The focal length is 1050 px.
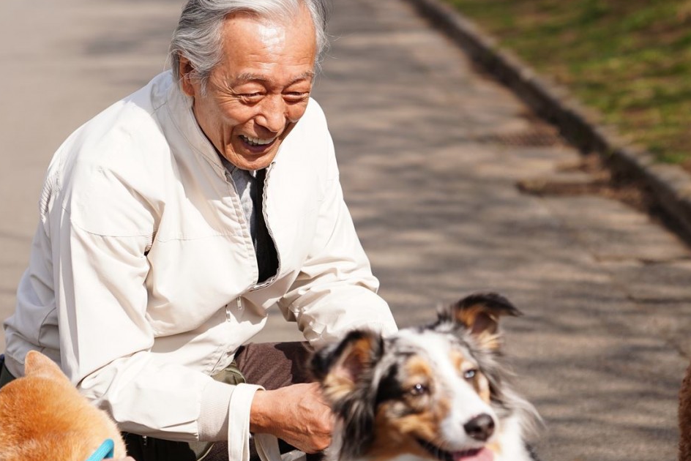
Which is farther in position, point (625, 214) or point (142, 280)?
point (625, 214)

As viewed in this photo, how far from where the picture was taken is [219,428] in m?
2.85

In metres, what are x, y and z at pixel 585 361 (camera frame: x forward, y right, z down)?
(4.82, 1.10, 0.60)

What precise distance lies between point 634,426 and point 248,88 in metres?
2.36

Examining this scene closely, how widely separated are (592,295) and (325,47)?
2.90 metres

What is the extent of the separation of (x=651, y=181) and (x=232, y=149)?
447cm

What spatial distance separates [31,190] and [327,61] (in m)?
4.10

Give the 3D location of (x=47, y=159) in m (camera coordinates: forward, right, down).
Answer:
(7.81, -2.24, -0.53)

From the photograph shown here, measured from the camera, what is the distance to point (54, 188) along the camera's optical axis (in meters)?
2.92

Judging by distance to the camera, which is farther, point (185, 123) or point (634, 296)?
point (634, 296)

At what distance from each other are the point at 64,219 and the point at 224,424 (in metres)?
0.70

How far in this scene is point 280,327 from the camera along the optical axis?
5.28 meters

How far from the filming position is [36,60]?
36.1ft

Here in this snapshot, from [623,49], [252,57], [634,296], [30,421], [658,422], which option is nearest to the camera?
[30,421]

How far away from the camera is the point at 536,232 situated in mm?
6363

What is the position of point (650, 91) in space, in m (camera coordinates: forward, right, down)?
(8.24, 2.39, -1.09)

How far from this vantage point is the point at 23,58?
11.1m

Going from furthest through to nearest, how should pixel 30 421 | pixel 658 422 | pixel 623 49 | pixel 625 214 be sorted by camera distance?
pixel 623 49
pixel 625 214
pixel 658 422
pixel 30 421

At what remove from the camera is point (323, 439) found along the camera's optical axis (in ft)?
9.27

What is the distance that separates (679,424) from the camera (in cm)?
349

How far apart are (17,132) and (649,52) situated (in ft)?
17.7

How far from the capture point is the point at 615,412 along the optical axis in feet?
14.4

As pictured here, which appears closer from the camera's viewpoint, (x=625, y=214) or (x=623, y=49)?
(x=625, y=214)
